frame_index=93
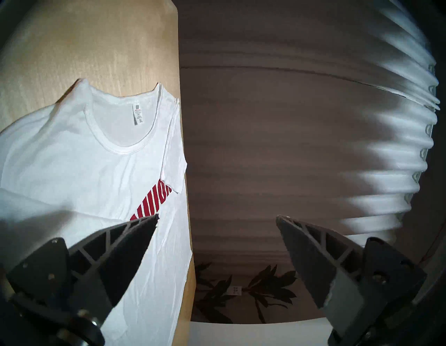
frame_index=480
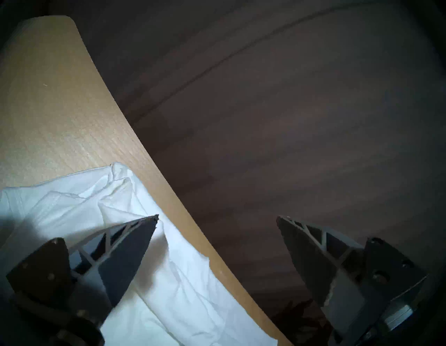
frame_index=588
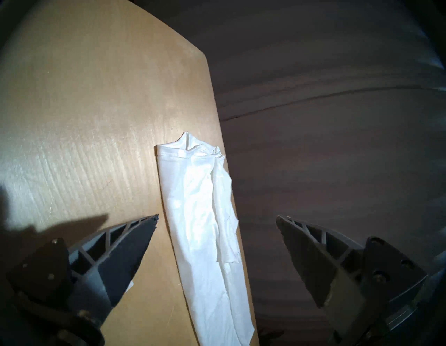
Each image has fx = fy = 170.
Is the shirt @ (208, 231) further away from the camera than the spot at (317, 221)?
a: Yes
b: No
b
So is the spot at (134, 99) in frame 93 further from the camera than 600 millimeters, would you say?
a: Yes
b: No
b
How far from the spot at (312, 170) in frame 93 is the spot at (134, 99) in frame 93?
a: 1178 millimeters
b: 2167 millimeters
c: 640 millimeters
a
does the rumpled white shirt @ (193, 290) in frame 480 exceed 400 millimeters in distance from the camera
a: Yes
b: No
b
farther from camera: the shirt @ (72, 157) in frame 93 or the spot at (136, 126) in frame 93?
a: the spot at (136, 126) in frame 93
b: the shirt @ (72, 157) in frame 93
a
